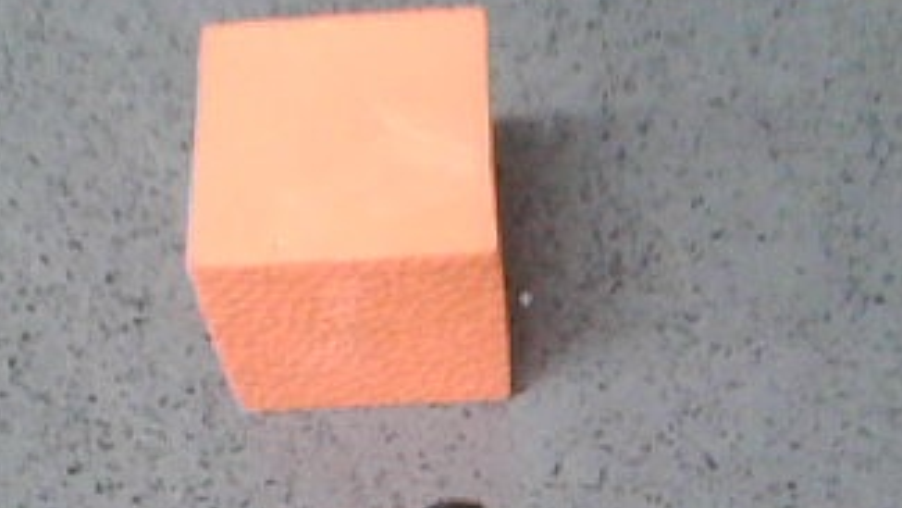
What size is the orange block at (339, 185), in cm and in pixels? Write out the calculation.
Real span ~ 8.2 cm
Edges: (328, 18), (355, 403)
Span in the image = sqrt((355 - 328)**2 + (403 - 18)**2) = 386 px
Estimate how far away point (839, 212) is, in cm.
32.0
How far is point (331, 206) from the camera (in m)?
0.257
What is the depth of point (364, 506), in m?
0.286
